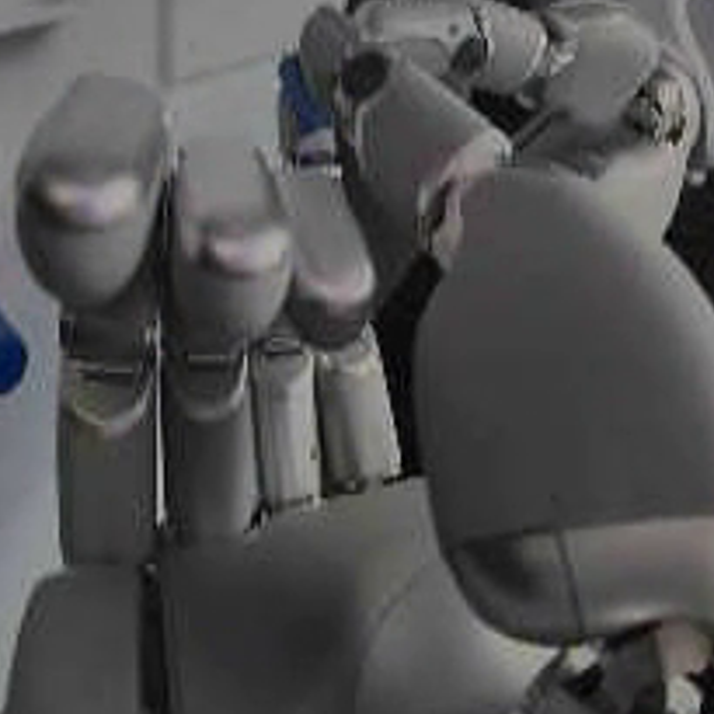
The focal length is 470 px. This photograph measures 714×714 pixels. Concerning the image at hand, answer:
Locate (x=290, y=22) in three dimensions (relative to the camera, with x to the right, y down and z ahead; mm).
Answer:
(-40, -147, 231)

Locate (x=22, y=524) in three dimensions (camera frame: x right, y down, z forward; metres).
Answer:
(-0.156, 0.071, 0.192)

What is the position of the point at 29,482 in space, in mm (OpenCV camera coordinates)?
(-148, 53, 188)

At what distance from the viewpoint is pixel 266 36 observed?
218 millimetres

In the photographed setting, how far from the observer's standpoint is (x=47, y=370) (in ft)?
0.58

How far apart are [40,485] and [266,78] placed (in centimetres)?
20.2

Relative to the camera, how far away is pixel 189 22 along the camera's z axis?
0.557ft

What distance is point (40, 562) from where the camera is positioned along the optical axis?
210mm

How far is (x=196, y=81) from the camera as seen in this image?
0.629 ft

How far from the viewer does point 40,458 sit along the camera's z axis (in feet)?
0.62

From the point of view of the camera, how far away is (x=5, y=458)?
170 millimetres

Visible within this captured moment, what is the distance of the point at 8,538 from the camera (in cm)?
18.6

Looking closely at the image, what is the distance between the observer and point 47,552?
0.21m
